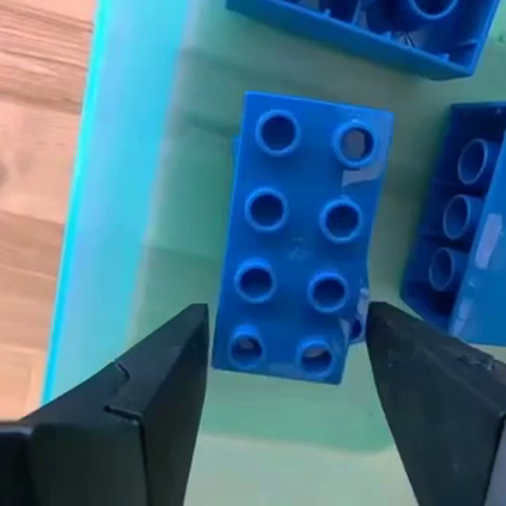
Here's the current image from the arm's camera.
What size is the blue block seen at x=293, y=224 along its longest edge?
Answer:
5.7 cm.
Which has the larger depth value, the teal tray seen at x=125, y=211 or the blue block seen at x=293, y=224?
Answer:
The teal tray.
Determine whether the blue block seen at x=293, y=224 is narrower than 1.5 cm.
Answer:
Nope.
